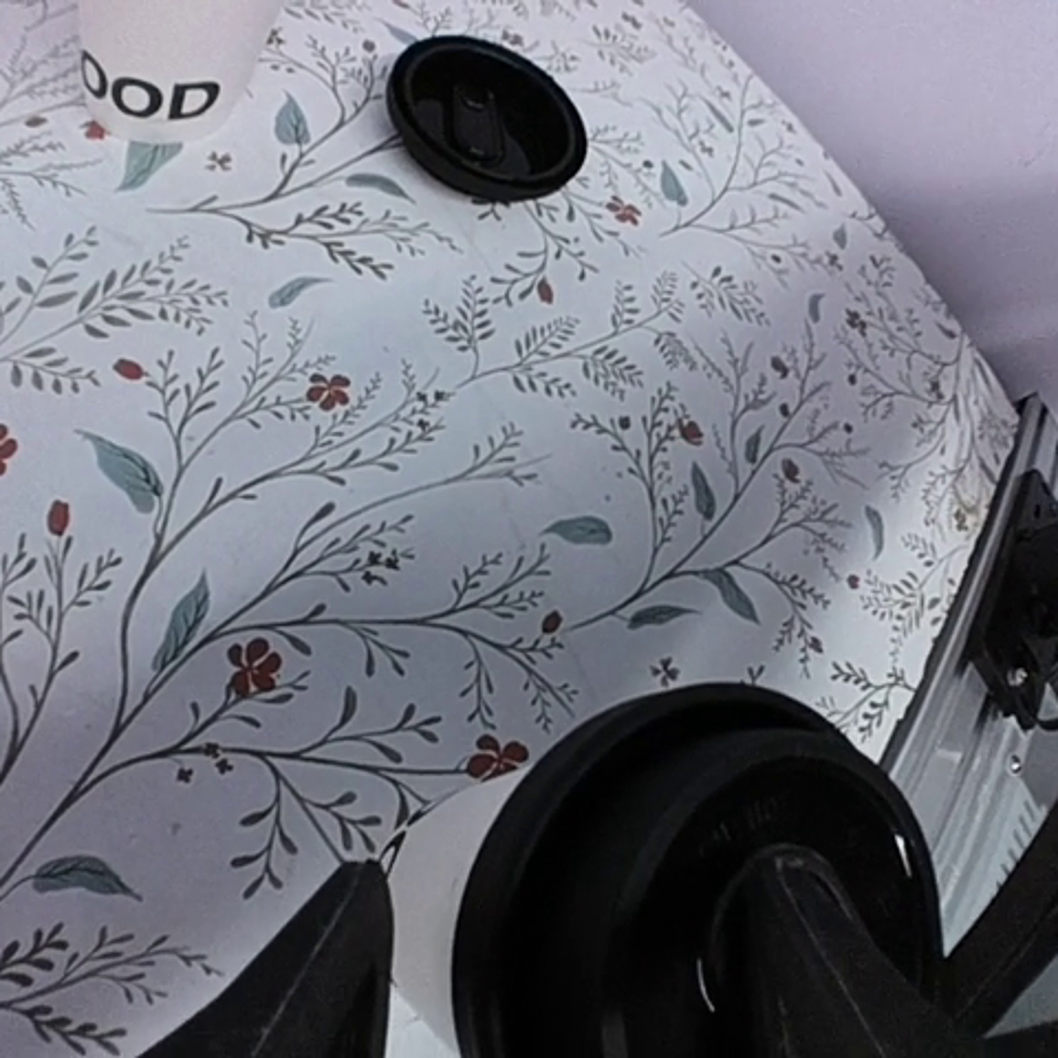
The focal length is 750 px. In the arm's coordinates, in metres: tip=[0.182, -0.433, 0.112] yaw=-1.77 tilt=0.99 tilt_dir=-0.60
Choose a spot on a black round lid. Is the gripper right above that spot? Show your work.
Black round lid: pixel (481, 120)
Where the gripper would land: (569, 898)
Offset right in the picture ≈ 0.012 m (measured in the arm's xy plane; from this camera angle, the point appears left of the landing spot)
Offset up in the picture ≈ 0.288 m
Picture right, in the arm's axes = (cos(yaw), sin(yaw)) = (cos(-1.77), sin(-1.77)) = (-0.198, -0.980)
Picture up, in the arm's axes = (-sin(yaw), cos(yaw)) = (0.980, -0.198)
Move = offset right * picture right + offset up * picture up = 0.012 * (-0.198, -0.980) + 0.288 * (0.980, -0.198) = (0.280, -0.069) m
Target = tip + move = (0.182, -0.433) + (0.280, -0.069) = (0.462, -0.502) m
Length of the move = sqrt(0.280^2 + (-0.069)^2) = 0.288 m
Lined up (within 0.02 m)? 0.288 >= 0.02, so no
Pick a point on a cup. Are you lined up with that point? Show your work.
Cup: pixel (168, 65)
Where the gripper would land: (569, 898)
Offset right in the picture ≈ -0.108 m
Offset up in the picture ≈ 0.216 m
Picture right, in the arm's axes = (cos(yaw), sin(yaw)) = (cos(-1.77), sin(-1.77)) = (-0.198, -0.980)
Picture up, in the arm's axes = (-sin(yaw), cos(yaw)) = (0.980, -0.198)
Move = offset right * picture right + offset up * picture up = -0.108 * (-0.198, -0.980) + 0.216 * (0.980, -0.198) = (0.233, 0.063) m
Target = tip + move = (0.182, -0.433) + (0.233, 0.063) = (0.415, -0.370) m
Length of the move = sqrt(0.233^2 + 0.063^2) = 0.241 m
Lined up (within 0.02 m)? 0.241 >= 0.02, so no
